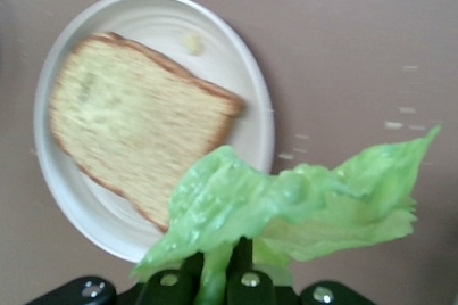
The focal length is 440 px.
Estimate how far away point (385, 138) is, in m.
0.285
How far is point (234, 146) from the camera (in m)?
0.314
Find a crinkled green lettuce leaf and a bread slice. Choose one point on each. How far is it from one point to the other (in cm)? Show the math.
Crinkled green lettuce leaf: pixel (306, 212), depth ≈ 15.0 cm
Bread slice: pixel (134, 120), depth ≈ 32.7 cm
Difference across the image ≈ 10.9 cm
Depth difference = 32.7 − 15.0 = 17.7 cm
Distance = √(difference across the image² + depth difference²) = √(10.9² + 17.7²) = 20.8 cm
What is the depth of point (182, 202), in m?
0.156
